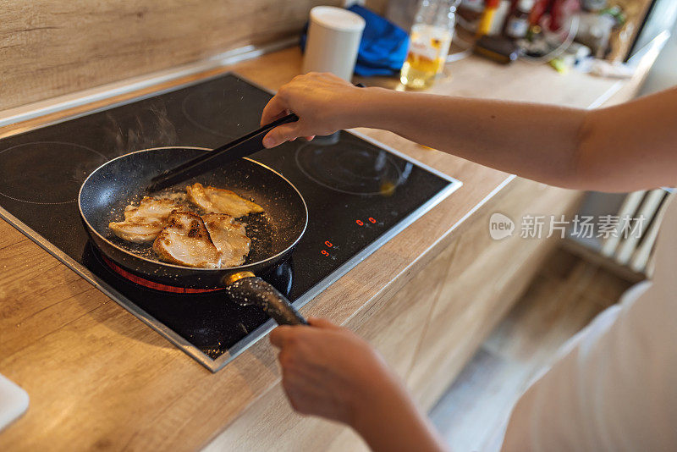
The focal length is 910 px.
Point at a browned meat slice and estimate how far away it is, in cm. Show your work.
Position in the image: (221, 201)
Edge pixels: (186, 191), (262, 211)
Apparent size = √((262 - 186)² + (211 - 191)²) = 79 px
True size ≈ 9.1 cm
Depth = focal length · true size / apparent size = 910 · 9.1 / 79 = 104.8 cm
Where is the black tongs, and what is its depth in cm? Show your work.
Position in the image: (220, 156)
Edge pixels: (147, 190), (364, 86)
Apparent size = √((364 - 147)² + (190 - 86)²) = 241 px
True size ≈ 26.4 cm
Depth = focal length · true size / apparent size = 910 · 26.4 / 241 = 99.7 cm
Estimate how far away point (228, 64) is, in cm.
141.3
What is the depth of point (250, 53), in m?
1.450
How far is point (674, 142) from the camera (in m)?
0.850
